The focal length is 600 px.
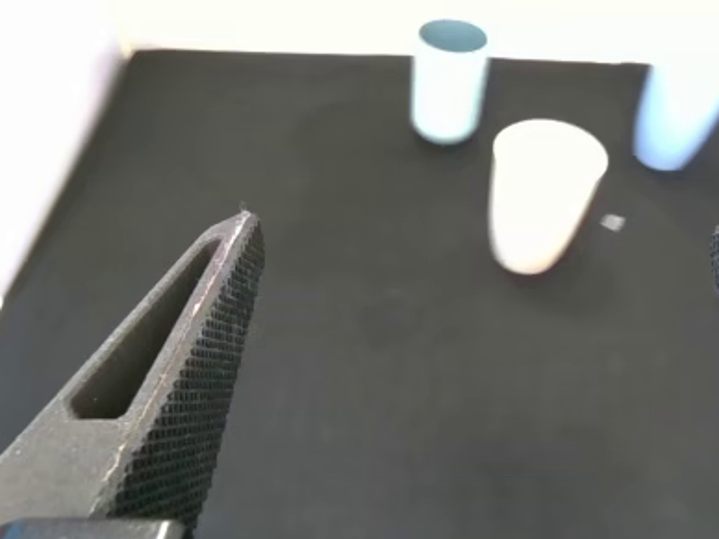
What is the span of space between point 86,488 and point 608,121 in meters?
0.648

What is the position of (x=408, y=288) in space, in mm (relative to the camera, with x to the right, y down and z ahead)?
(39, 14, 465)

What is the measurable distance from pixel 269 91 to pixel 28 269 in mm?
306

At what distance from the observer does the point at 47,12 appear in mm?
562

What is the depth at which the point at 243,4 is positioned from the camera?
0.679 meters

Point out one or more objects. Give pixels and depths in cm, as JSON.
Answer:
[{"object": "teal cup", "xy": [451, 80], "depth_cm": 53.0}, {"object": "cream cup", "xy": [545, 197], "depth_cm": 39.8}]

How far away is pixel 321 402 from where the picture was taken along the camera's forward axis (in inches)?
15.65

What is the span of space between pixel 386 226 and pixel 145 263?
194 mm

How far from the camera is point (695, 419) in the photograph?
0.377m

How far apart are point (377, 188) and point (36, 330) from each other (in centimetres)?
28.8

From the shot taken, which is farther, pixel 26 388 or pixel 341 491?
pixel 26 388

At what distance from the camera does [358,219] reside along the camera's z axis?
0.521m

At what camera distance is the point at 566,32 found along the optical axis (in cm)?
68.0

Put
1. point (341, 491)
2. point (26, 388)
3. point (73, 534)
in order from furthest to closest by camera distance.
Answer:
1. point (26, 388)
2. point (341, 491)
3. point (73, 534)

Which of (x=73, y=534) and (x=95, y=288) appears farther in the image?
(x=95, y=288)

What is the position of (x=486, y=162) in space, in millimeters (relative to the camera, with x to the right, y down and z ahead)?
(125, -105, 576)

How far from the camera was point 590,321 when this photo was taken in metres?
0.435

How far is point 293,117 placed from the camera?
63.2 cm
